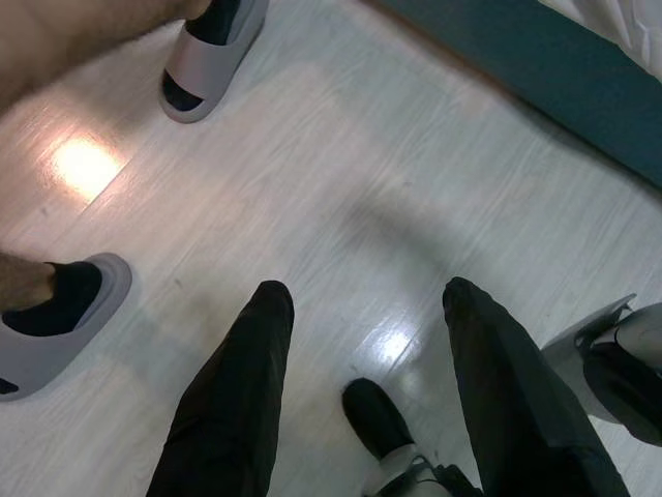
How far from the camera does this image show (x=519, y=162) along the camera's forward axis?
0.676 metres

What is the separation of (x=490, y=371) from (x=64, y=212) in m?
0.715

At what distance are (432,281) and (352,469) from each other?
28.6cm

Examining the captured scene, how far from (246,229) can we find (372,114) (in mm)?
273

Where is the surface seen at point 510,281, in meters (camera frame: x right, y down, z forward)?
(0.269, 0.054, 0.647)

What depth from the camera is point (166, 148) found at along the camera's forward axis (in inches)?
26.07

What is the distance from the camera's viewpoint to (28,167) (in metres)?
0.653

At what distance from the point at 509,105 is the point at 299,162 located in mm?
359

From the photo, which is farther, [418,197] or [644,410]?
[418,197]

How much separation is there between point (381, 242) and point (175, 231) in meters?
0.309

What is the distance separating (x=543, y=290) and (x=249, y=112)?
541mm

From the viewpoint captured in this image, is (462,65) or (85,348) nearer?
(85,348)

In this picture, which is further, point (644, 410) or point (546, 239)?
point (546, 239)

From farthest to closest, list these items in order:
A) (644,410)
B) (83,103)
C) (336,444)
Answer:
(83,103) > (336,444) > (644,410)

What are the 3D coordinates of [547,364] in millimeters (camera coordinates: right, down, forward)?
(37, 20, 72)

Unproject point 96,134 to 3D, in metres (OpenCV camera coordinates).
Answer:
(-0.379, -0.178, 0.668)

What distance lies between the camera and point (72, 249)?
0.621 meters

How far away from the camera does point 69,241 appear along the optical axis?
624mm

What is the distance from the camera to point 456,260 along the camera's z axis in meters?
0.637

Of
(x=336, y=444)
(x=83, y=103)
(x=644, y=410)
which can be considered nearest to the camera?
(x=644, y=410)

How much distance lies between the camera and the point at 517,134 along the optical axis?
685 millimetres

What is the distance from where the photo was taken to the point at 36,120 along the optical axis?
675 mm

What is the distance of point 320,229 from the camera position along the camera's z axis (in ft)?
2.091
